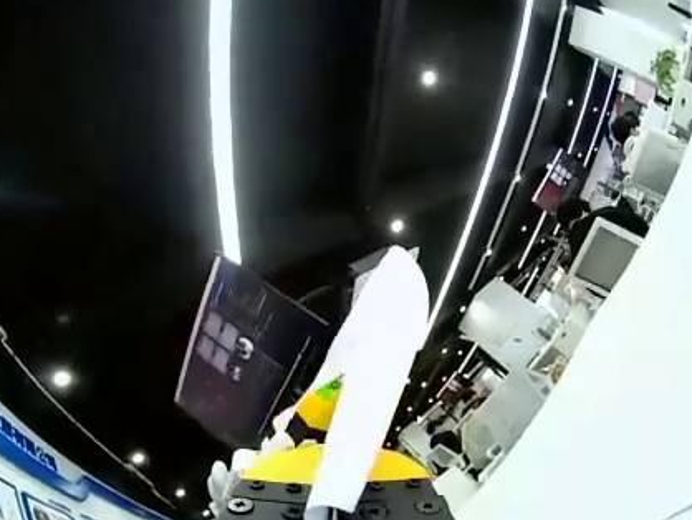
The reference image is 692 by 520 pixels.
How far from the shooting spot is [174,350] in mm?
2735

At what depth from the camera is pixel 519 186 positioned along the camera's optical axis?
5.154 metres

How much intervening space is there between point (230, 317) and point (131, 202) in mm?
1603

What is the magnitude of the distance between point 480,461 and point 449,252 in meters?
2.967

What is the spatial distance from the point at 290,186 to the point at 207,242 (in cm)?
79.1

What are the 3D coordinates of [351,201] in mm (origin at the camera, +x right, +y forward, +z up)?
(55, 3230, 550)

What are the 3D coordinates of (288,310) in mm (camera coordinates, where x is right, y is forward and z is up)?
(-141, 849, -124)

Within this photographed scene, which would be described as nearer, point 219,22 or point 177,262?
point 219,22

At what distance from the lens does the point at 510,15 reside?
10.222 feet

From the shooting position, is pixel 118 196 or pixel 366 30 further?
pixel 366 30

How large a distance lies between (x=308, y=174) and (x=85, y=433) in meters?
3.200

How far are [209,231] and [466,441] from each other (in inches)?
108.72

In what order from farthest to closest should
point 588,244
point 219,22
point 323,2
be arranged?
point 323,2
point 588,244
point 219,22

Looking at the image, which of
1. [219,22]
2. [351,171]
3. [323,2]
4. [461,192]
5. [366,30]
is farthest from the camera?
[461,192]

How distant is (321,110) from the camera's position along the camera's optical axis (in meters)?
2.569

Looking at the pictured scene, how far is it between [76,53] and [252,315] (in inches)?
72.94

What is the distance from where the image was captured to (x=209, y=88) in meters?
1.500

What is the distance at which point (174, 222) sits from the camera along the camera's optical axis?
2242 millimetres

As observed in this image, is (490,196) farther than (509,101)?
Yes

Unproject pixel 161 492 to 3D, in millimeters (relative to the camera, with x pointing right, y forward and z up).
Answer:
(-2522, 3481, -3140)

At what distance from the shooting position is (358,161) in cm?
304.6

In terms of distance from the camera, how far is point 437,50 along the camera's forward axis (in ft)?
9.449

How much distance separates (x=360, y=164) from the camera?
3.078 meters
